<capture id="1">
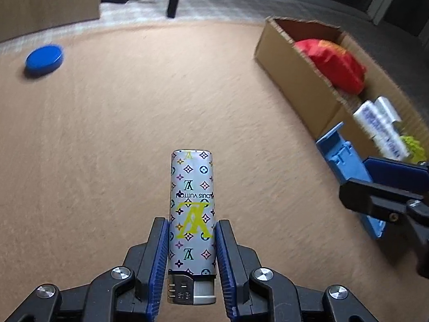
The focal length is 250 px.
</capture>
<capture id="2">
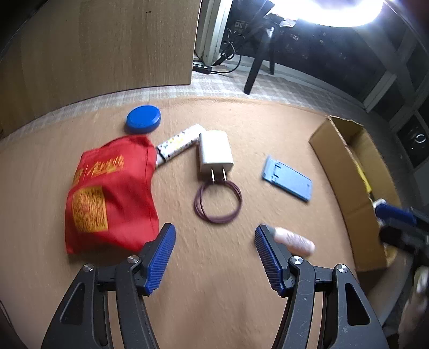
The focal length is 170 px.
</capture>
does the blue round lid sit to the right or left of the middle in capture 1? Left
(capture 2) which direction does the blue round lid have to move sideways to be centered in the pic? Right
